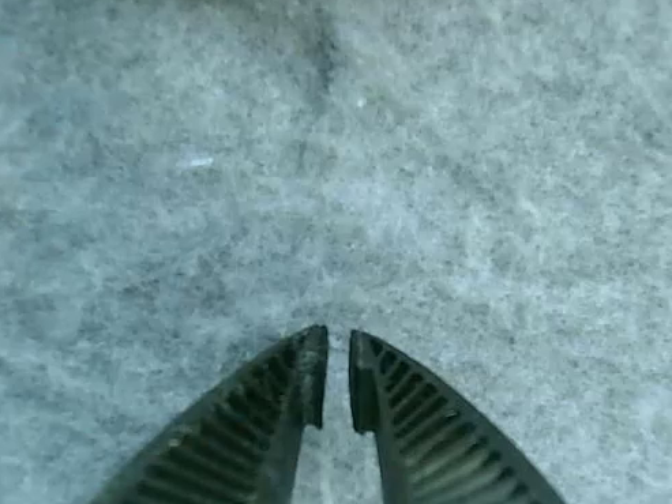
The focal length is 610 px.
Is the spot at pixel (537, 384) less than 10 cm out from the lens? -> No.
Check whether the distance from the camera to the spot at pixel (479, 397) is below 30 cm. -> Yes.
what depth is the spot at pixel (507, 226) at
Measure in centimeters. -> 13.7 cm.
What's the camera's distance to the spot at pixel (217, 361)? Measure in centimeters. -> 13.2 cm.
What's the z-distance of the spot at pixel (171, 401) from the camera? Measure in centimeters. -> 13.1 cm.
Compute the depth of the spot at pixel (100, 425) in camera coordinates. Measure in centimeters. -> 13.1 cm.
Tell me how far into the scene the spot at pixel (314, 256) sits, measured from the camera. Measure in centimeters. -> 13.5 cm.
